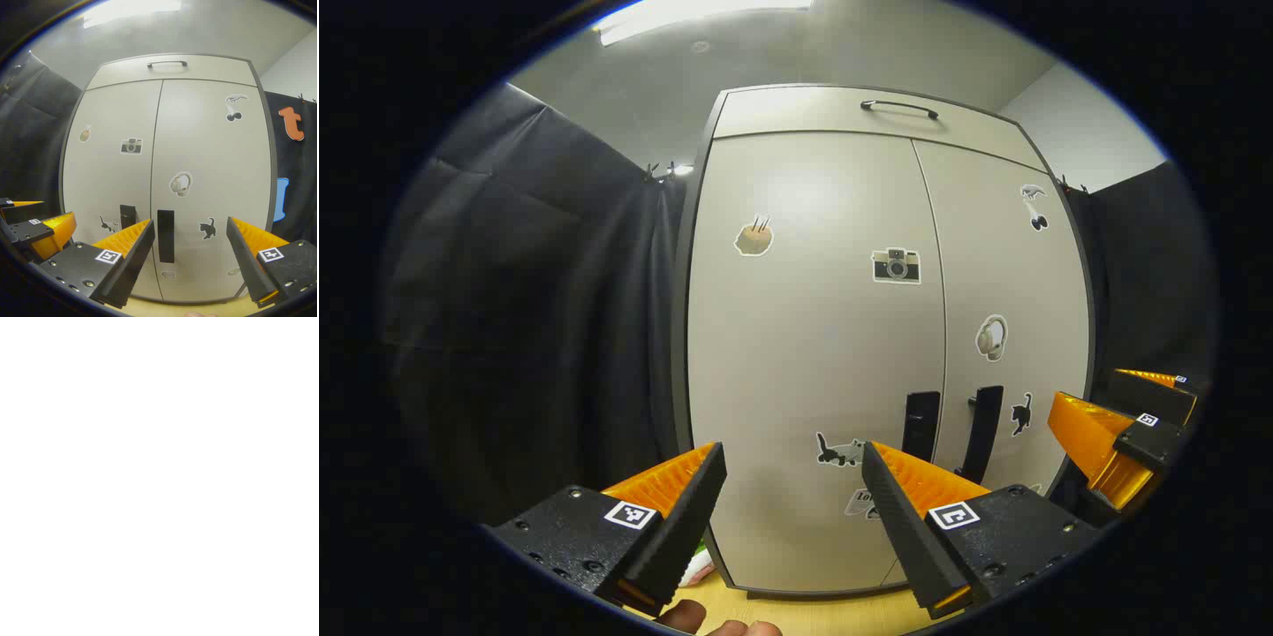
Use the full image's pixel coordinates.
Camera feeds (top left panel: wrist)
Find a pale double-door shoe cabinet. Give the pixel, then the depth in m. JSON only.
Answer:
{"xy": [172, 145], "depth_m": 0.277}

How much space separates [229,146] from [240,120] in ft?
0.254

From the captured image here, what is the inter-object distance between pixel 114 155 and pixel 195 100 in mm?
228

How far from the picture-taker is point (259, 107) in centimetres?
25.5

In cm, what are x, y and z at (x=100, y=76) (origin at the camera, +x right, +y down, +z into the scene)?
(-21.3, -30.3, 36.7)

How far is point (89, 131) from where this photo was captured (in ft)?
1.103

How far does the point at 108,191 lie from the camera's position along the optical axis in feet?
0.929

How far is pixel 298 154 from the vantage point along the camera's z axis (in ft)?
1.686

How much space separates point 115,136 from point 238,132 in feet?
0.877

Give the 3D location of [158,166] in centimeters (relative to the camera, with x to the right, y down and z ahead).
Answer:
(-0.1, 1.8, 27.2)

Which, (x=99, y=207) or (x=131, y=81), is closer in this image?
(x=99, y=207)

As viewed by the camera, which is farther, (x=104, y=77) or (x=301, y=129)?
(x=301, y=129)

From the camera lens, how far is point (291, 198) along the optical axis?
1.604ft

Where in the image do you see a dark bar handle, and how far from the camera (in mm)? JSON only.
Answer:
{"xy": [184, 63], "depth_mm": 340}

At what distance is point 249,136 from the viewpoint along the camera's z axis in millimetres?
247

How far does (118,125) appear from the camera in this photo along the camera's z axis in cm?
31.9

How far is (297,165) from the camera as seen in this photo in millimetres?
506

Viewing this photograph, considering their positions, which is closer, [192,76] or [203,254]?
[203,254]

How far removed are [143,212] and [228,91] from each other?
0.368 metres
